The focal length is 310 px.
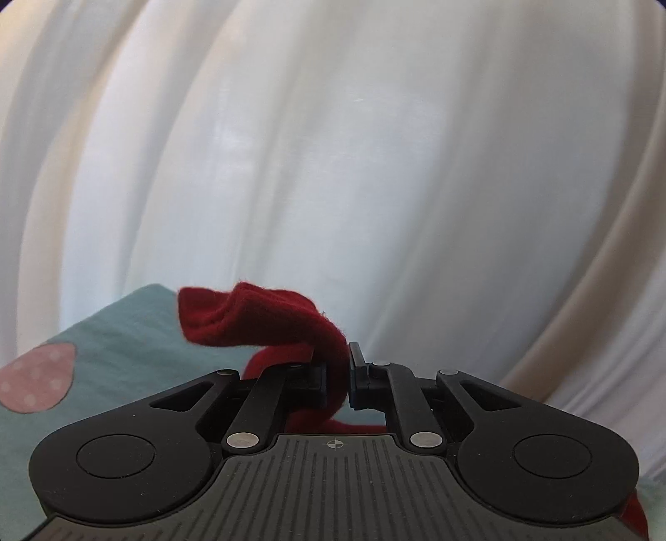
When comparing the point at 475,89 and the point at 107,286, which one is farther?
the point at 107,286

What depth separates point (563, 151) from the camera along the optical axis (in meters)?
0.277

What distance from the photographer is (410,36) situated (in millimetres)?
276

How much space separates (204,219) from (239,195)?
0.064m

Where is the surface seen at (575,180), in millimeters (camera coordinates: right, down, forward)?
(292, -117, 281)

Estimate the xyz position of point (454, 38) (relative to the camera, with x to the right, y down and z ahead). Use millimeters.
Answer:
(141, -278, 266)

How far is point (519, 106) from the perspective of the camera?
277 mm

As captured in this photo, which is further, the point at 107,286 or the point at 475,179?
the point at 107,286

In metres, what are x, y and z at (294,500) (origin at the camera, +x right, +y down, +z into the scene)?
(-0.007, 0.039, 0.045)

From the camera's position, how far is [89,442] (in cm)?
4.8

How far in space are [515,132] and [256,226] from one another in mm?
333

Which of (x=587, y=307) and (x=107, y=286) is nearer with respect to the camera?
(x=587, y=307)

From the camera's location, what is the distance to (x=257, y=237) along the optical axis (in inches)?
15.09

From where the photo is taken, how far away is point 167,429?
60mm

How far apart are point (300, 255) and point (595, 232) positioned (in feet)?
1.230

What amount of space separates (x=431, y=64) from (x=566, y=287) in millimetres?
306

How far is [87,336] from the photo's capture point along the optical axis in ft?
0.953

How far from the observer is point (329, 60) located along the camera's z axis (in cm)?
30.0

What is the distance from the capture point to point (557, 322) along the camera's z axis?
0.301 metres

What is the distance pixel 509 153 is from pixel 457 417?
329mm

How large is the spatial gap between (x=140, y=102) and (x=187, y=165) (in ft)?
0.450
